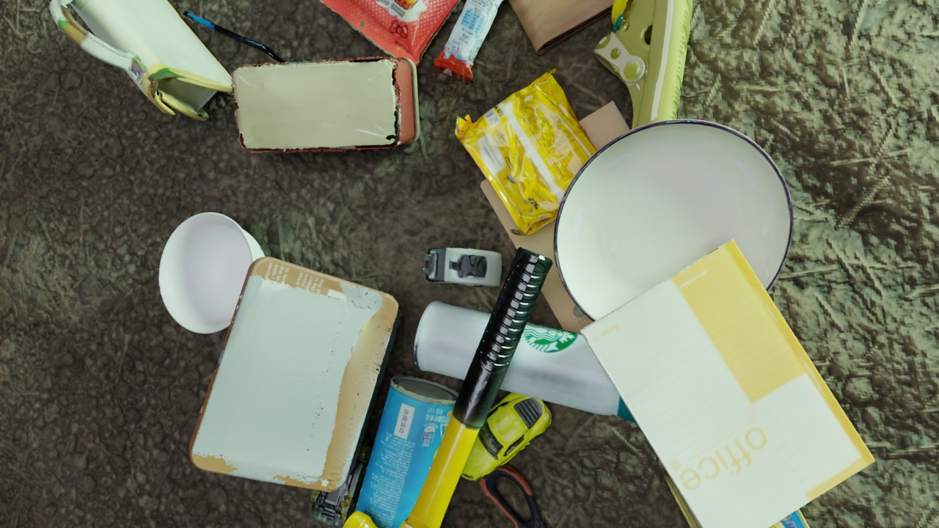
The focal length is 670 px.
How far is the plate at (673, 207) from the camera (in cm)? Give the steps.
Edge pixels: (555, 219), (792, 219)
Actual span ≈ 19.8 cm
Span in the image = 792 − 555 = 237 px
Depth = focal length × actual span / span in the image = 670 × 19.8 / 237 = 56.0 cm
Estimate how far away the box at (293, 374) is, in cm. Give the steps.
Edge pixels: (329, 274), (262, 481)
Actual span ≈ 19.0 cm
Span in the image = √((329 − 262)² + (481 − 274)²) = 218 px
Depth = focal length × actual span / span in the image = 670 × 19.0 / 218 = 58.4 cm
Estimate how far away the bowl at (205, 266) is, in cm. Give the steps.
Edge pixels: (231, 218), (179, 324)
Actual span ≈ 12.0 cm
Span in the image = √((231 − 179)² + (324 − 218)²) = 118 px
Depth = focal length × actual span / span in the image = 670 × 12.0 / 118 = 68.1 cm
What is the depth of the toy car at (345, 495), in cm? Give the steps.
Edge pixels: (311, 509), (371, 449)
Actual span ≈ 8.4 cm
Span in the image = √((371 − 311)² + (509 − 449)²) = 85 px
Depth = focal length × actual span / span in the image = 670 × 8.4 / 85 = 66.2 cm
